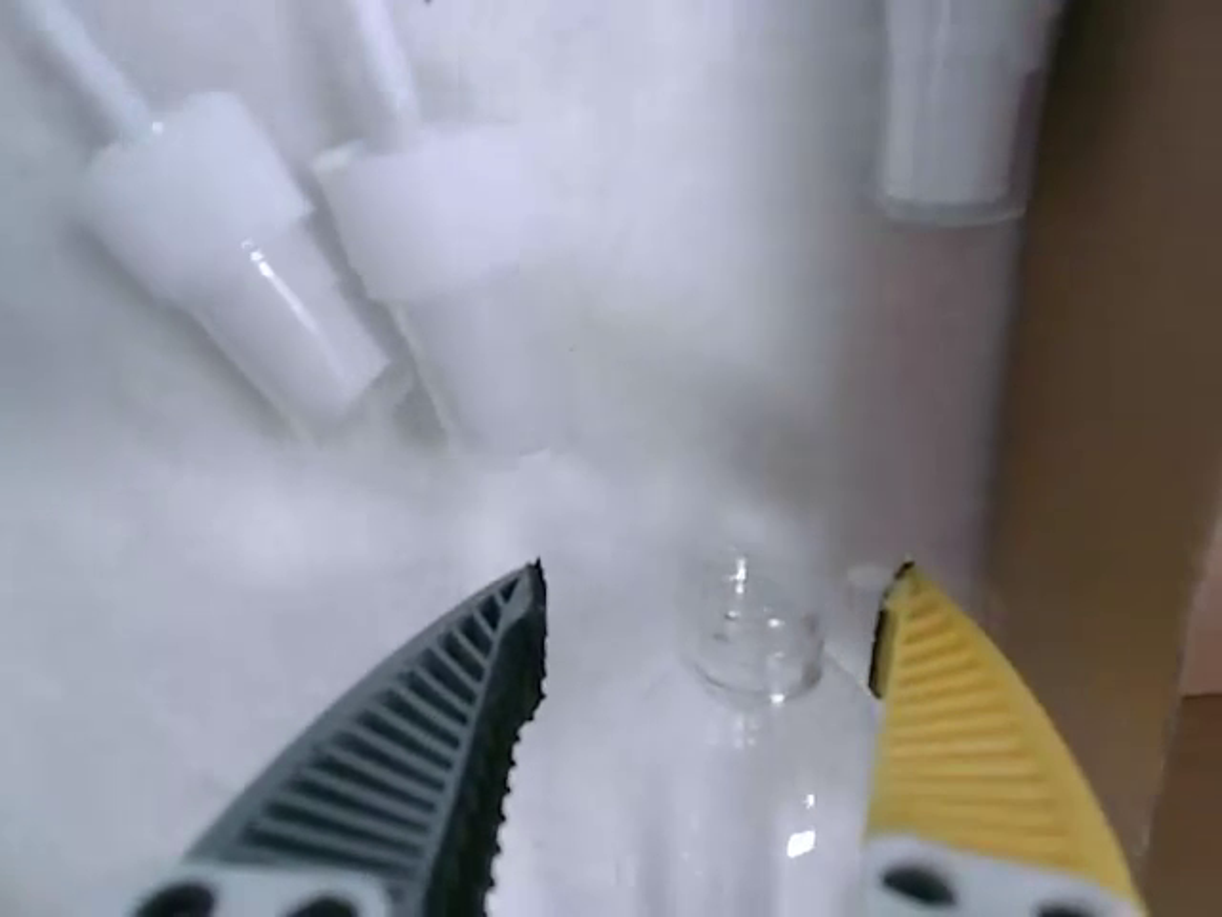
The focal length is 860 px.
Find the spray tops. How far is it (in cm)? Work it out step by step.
Position in the image: (231, 268)
Edge pixels: (122, 265), (263, 132)
Span in the image = √((263 − 122)² + (265 − 132)²) = 194 px
Real span ≈ 2.4 cm
Depth = focal length × real span / span in the image = 860 × 2.4 / 194 = 10.6 cm
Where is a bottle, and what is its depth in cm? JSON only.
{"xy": [764, 767], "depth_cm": 16.2}
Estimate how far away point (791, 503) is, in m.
0.138
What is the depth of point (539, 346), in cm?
12.0
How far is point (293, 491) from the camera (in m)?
0.135
